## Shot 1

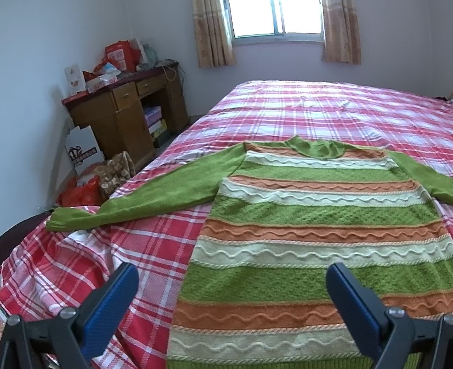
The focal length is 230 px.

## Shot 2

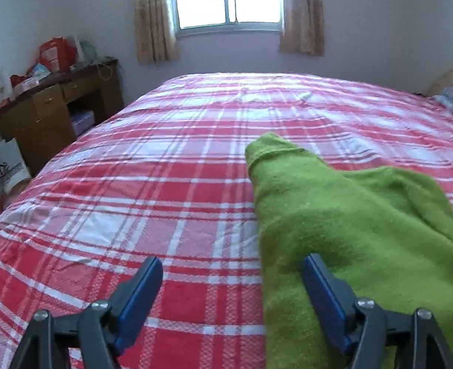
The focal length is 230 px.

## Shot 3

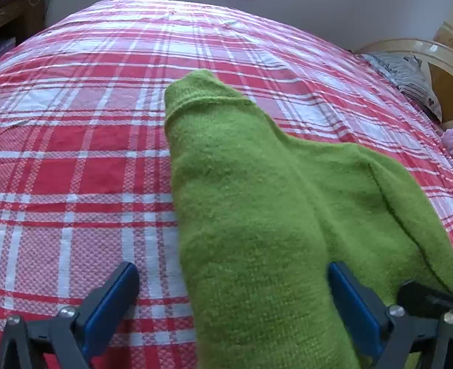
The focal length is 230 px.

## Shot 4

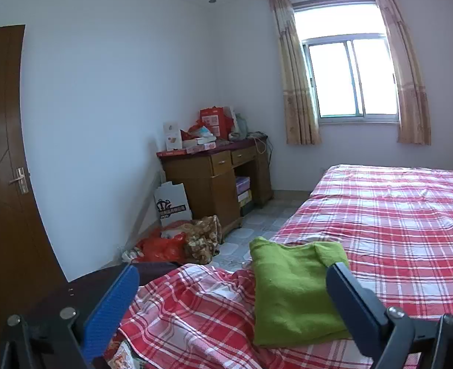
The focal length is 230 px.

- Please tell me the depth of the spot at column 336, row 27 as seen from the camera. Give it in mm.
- The camera is 1853 mm from the spot at column 336, row 27.
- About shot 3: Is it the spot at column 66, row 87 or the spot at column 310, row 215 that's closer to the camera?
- I'd say the spot at column 310, row 215.
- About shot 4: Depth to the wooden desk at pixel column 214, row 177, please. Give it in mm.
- About 1792 mm.
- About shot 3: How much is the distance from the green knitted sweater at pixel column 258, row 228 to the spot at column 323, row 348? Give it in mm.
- I get 54 mm.
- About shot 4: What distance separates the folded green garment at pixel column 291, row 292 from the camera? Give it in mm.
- The folded green garment at pixel column 291, row 292 sits about 361 mm away.
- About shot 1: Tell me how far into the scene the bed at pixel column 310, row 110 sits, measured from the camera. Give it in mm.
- Roughly 684 mm from the viewpoint.
